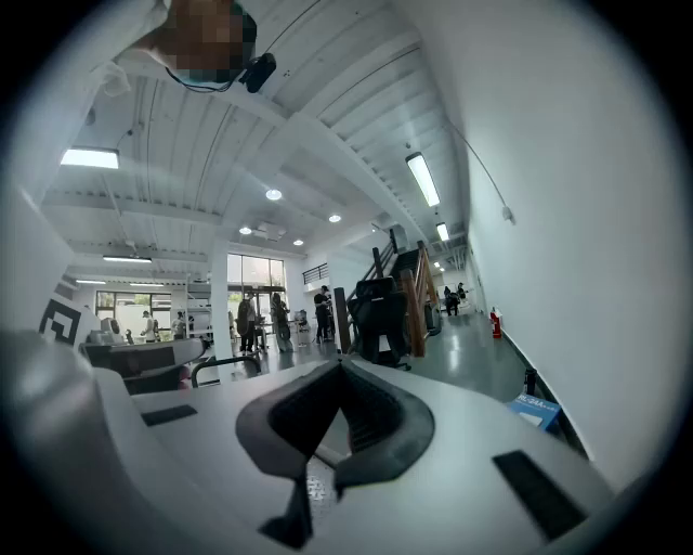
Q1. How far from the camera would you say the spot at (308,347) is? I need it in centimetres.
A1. 400.2 centimetres or so.

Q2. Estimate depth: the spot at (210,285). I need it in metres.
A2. Roughly 2.302 metres.

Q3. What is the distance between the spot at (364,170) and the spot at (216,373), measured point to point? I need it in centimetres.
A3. They're about 394.5 centimetres apart.

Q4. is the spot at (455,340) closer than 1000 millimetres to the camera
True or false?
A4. false

